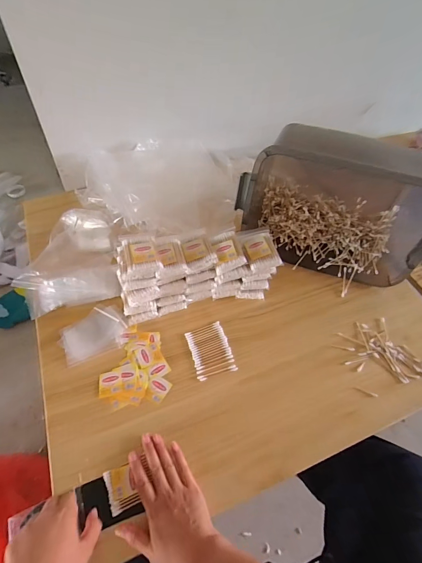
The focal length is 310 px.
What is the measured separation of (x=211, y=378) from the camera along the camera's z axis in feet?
1.832

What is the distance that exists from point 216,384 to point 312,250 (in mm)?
389

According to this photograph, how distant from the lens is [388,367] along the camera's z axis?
0.597 m

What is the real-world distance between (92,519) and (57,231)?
546 mm

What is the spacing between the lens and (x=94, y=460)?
48.1 centimetres

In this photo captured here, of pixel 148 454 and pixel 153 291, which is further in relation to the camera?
pixel 153 291

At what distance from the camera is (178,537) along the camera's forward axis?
15.58 inches

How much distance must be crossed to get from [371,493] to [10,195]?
1860 mm

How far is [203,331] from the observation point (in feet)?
1.997

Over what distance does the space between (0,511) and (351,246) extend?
1016mm

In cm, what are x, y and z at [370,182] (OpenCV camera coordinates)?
(40.4, -25.1, 78.8)

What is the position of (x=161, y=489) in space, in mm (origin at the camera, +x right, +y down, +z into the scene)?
(-71, 297, 444)

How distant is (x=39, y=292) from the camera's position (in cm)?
62.2

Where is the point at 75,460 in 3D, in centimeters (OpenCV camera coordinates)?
(-20.9, 27.7, 47.8)

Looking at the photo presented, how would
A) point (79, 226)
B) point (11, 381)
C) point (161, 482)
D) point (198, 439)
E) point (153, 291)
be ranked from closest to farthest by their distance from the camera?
point (161, 482), point (198, 439), point (153, 291), point (79, 226), point (11, 381)

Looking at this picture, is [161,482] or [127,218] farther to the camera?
[127,218]

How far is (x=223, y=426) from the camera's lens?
52.1 centimetres

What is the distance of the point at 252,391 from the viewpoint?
22.22 inches

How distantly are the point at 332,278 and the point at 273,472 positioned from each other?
41.6 centimetres

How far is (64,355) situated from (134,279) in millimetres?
191

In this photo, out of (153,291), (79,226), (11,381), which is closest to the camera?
(153,291)

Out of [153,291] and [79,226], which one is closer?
[153,291]

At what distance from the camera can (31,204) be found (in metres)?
0.767
